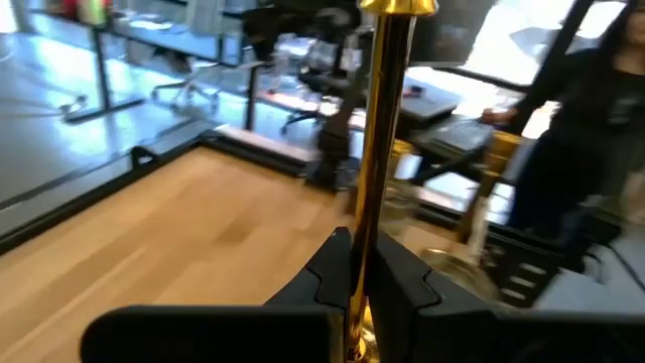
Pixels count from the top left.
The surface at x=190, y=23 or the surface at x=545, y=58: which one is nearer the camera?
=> That's the surface at x=545, y=58.
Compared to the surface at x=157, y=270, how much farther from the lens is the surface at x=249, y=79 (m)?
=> Close to 1.84 m.
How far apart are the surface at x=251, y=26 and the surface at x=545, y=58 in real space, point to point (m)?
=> Estimated: 0.53 m.
